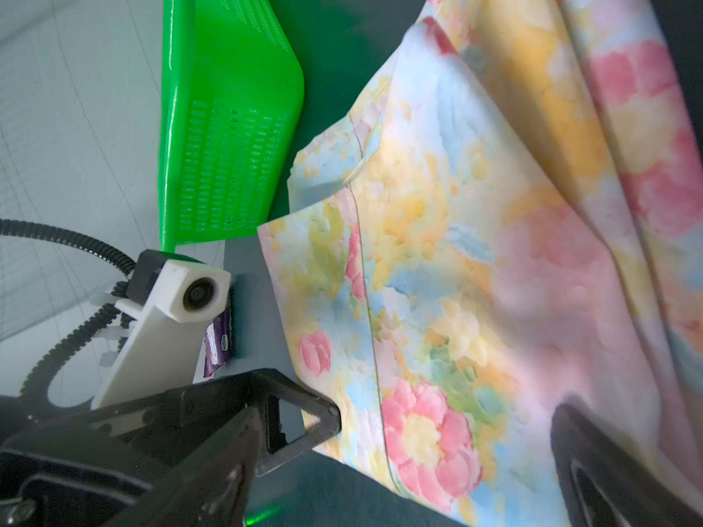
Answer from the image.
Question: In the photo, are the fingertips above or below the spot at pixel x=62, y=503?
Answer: Above

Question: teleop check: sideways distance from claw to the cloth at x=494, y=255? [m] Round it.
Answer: Right: 0.03 m

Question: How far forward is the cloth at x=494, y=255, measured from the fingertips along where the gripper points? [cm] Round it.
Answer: Approx. 3 cm

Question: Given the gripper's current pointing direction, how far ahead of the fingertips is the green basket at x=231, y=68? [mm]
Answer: Approx. 195 mm

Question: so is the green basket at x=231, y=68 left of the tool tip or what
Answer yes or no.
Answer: Yes

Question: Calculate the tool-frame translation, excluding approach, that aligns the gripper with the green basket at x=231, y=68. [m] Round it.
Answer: Left: 0.13 m, up: 0.11 m

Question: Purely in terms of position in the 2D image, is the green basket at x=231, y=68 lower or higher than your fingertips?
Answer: Higher

